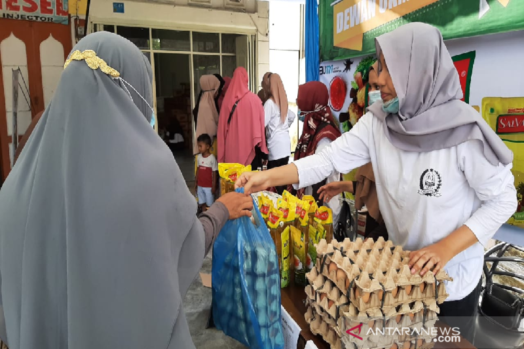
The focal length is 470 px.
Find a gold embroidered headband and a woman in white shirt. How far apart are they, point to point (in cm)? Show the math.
Gold embroidered headband: at (92, 62), depth ≈ 105.5 cm
Woman in white shirt: at (422, 167), depth ≈ 135.5 cm
Offset across the image ≈ 87.7 cm
Depth offset = 135.5 - 105.5 = 30.0 cm
Distance = √(offset across the image² + depth offset²) = √(87.7² + 30.0²) = 92.7 cm
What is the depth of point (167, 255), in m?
1.051
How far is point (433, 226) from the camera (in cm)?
135.6
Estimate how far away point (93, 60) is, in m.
1.058
